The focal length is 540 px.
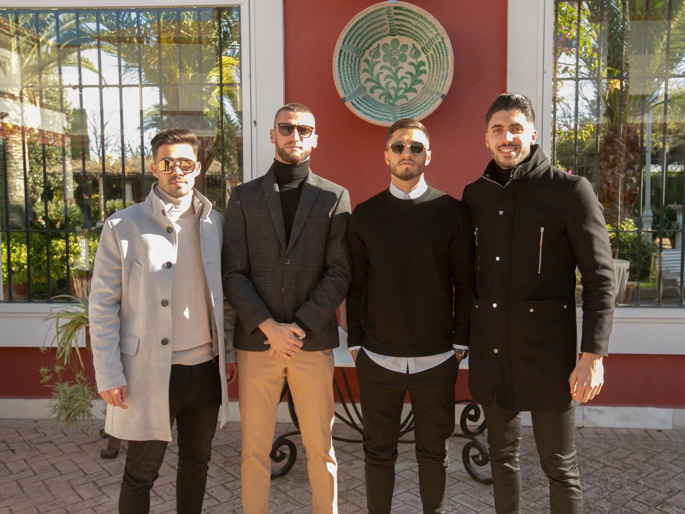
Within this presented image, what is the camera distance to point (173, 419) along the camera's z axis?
8.32 ft

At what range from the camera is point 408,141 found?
258 cm

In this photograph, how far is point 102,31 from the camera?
15.4ft

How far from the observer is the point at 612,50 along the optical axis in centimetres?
432

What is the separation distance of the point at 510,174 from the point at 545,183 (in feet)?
0.55

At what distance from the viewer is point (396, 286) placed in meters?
2.57

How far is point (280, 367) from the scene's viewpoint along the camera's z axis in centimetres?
272

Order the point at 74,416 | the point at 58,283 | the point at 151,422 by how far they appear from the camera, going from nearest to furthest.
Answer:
1. the point at 151,422
2. the point at 74,416
3. the point at 58,283

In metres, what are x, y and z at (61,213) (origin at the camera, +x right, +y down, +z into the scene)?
(-2.45, -0.38, 4.85)

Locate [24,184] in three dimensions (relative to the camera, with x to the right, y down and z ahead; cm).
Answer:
(-277, -63, 487)

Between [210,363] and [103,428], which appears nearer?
[210,363]

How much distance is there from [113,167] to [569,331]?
157 inches

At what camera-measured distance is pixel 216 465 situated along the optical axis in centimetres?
383

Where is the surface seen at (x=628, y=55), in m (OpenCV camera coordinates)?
(2.32, -1.63, 4.31)

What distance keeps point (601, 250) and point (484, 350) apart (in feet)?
2.27

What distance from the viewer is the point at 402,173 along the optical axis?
2.60 metres

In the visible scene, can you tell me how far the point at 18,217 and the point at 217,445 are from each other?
106 inches

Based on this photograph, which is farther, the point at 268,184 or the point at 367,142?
the point at 367,142

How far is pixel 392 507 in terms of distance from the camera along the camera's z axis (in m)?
3.23

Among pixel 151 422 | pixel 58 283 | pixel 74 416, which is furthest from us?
pixel 58 283

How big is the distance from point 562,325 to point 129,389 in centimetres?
196

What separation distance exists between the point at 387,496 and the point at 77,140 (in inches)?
157

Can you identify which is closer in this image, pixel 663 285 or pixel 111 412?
pixel 111 412
